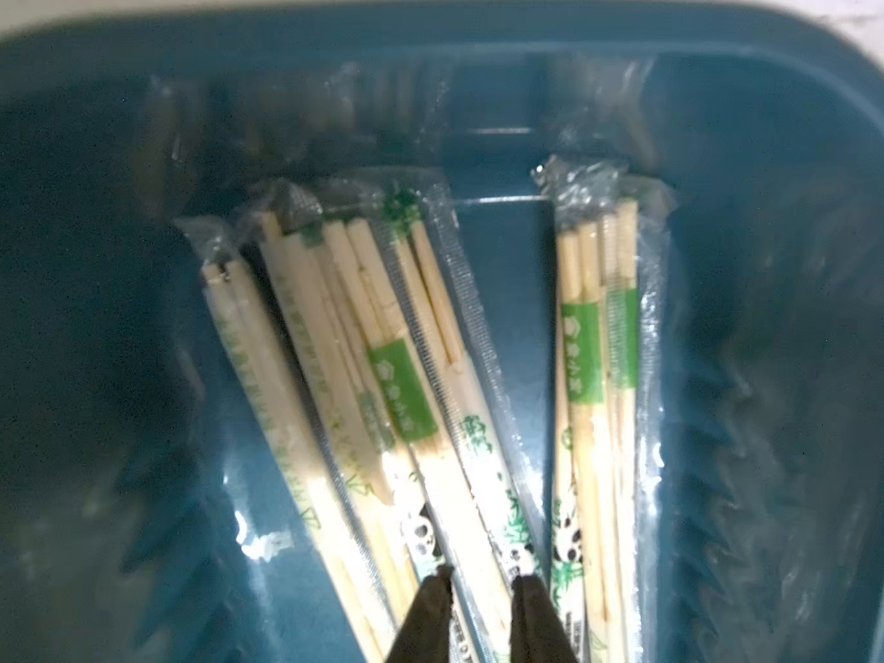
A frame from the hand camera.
The distance from the fingertips to the paired disposable chopsticks at x=434, y=476 is 4 cm.
